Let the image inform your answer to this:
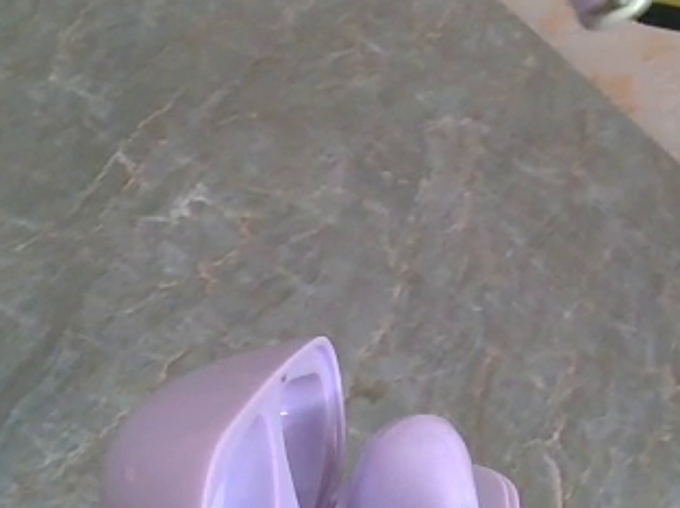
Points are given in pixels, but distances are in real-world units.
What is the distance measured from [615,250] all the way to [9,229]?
1.024ft

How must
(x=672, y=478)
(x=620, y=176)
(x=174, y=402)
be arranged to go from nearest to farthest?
(x=174, y=402)
(x=672, y=478)
(x=620, y=176)

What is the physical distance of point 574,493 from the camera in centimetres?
32.8

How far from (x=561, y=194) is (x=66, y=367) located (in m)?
0.303

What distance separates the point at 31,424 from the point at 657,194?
1.345 ft

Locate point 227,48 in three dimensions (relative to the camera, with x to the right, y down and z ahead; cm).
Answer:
(-5.3, -9.6, 41.7)

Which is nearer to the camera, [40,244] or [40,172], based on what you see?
[40,244]

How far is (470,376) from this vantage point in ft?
1.132

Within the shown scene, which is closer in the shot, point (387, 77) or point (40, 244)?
point (40, 244)

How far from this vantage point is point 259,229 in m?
0.346

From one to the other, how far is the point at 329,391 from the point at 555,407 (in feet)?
0.903

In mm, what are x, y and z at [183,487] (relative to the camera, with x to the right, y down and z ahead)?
(-12, 18, 64)

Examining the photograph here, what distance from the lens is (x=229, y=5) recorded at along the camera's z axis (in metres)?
0.443

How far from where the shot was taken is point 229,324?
30.6 centimetres

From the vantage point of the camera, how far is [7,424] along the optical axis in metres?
0.245

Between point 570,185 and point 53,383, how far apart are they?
0.322 metres

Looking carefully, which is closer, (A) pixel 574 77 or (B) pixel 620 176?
(B) pixel 620 176

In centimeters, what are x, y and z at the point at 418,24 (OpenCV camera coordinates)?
(4.7, -13.7, 52.5)

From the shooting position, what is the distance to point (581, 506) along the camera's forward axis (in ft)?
1.065

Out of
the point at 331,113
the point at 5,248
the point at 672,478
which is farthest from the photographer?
the point at 331,113

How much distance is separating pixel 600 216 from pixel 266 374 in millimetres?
428

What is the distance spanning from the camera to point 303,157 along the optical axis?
1.275ft

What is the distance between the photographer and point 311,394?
97 mm
